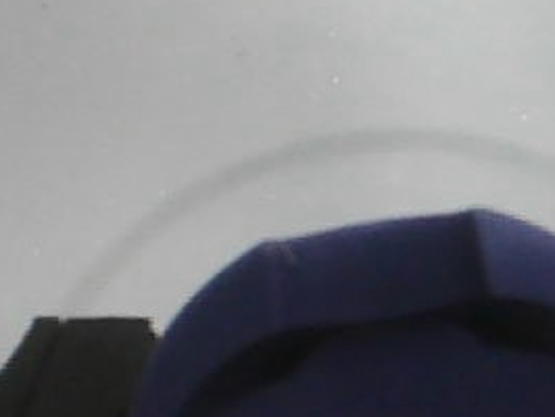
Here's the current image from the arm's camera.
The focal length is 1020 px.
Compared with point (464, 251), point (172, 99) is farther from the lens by 152 millimetres.
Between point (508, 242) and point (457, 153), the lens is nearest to point (508, 242).
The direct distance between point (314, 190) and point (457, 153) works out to 34 millimetres.
